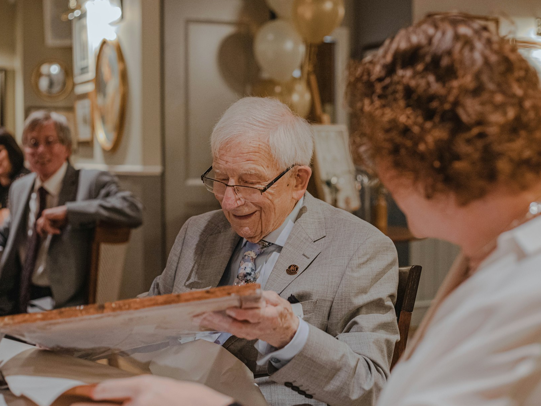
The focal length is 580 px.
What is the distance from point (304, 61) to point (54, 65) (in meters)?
3.27

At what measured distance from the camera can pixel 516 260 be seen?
692 millimetres

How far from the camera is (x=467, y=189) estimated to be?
0.77m

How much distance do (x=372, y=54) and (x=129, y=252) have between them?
13.6 ft

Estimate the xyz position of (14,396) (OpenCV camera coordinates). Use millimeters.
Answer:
(-460, 348, 1019)

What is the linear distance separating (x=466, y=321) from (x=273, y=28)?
163 inches

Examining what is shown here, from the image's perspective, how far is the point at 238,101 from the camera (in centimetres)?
166

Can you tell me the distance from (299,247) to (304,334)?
399mm

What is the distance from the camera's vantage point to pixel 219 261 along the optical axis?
5.42 ft

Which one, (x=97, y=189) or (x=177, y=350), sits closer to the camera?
(x=177, y=350)

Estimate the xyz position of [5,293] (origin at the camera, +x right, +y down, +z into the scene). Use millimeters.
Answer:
(-1495, 513, 3209)

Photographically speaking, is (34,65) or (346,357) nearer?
(346,357)

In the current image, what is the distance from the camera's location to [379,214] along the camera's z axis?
14.2 ft

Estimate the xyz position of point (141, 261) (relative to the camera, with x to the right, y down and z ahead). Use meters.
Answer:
(-1.08, 0.49, 4.79)

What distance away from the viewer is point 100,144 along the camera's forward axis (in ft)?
17.6

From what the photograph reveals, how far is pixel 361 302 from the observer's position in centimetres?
140

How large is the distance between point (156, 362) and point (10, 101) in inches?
280

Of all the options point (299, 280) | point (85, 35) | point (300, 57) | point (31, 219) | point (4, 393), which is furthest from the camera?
point (85, 35)

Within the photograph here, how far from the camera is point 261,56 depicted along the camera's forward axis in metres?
4.58

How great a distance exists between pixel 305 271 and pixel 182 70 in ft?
12.1

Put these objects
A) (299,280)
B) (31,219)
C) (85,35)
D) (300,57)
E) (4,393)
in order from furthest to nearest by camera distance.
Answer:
(85,35), (300,57), (31,219), (299,280), (4,393)

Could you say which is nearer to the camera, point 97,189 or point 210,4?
point 97,189

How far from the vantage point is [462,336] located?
670 millimetres
